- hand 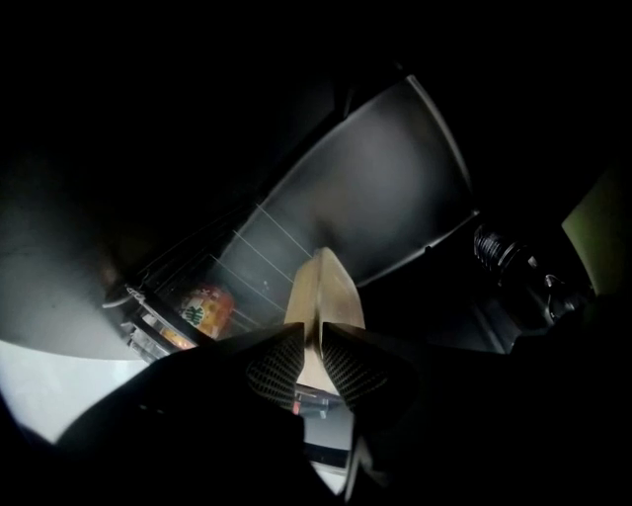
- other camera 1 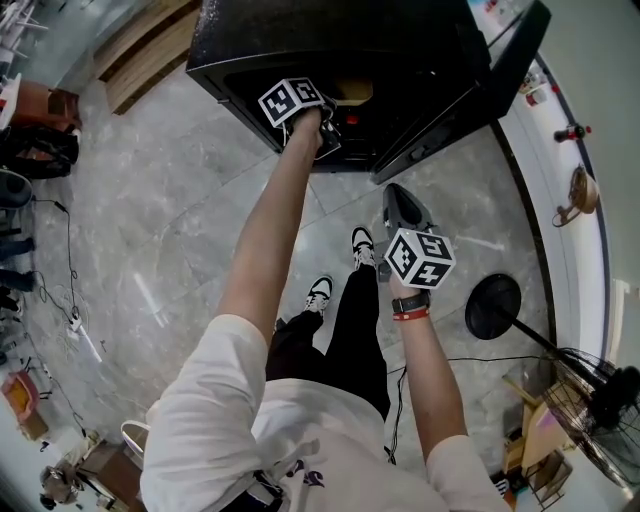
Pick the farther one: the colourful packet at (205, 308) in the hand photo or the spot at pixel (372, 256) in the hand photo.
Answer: spot at pixel (372, 256) in the hand photo
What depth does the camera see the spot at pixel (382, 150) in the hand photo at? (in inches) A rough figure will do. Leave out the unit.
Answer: 9
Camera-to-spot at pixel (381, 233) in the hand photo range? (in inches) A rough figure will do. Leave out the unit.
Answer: 12
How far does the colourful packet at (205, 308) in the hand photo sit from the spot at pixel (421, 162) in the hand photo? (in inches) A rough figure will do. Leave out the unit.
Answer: 17
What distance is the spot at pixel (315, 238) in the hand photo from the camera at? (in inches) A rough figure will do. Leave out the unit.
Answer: 12
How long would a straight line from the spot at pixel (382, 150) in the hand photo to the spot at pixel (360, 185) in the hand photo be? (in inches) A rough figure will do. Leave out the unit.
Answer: 3
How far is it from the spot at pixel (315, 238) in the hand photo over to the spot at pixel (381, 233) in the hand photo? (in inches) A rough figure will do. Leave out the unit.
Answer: 5
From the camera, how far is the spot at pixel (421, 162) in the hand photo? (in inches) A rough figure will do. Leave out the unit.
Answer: 9
